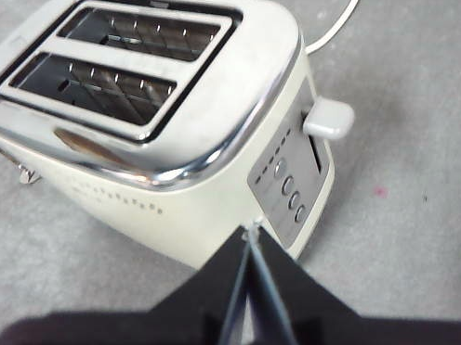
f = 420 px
Q1. With the button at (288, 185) as reference, answer right or left: where is the toaster in the image?
A1. left

Q2. If the robot picked up the white lever, would it need to carry it left or right to reach the toaster?
A2. left

Q3. In this gripper camera view, is the white lever too wide to fit between fingers that open to 40 millimetres?
A3. Nope.

